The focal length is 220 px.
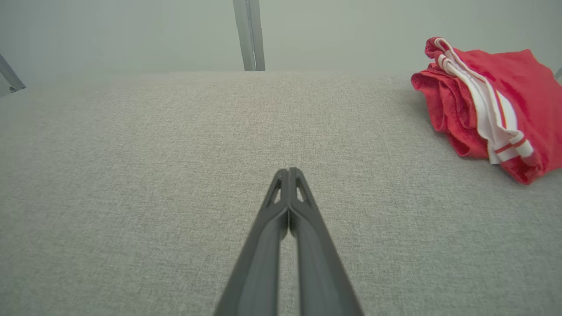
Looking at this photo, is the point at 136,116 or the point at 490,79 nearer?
the point at 490,79

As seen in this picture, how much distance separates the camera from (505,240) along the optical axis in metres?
0.153

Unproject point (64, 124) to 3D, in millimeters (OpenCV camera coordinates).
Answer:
(-303, -47, 295)

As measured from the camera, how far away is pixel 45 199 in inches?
7.85

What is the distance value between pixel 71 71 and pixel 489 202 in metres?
1.215

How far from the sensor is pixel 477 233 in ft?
0.519

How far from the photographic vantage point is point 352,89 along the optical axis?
326 millimetres

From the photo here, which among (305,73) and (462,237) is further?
(305,73)

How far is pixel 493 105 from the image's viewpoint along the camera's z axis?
0.629 ft

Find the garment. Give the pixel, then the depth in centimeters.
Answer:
(491, 105), 19.3 centimeters

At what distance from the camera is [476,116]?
20.5 centimetres

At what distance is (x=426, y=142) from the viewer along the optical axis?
0.228m

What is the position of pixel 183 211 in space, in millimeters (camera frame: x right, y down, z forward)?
(-81, 45, 181)

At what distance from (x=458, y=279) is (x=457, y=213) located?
5.3cm

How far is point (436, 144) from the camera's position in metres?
0.226

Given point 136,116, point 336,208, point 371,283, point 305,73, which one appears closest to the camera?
point 371,283

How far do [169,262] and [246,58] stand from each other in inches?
27.43

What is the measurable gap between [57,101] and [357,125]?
497 mm
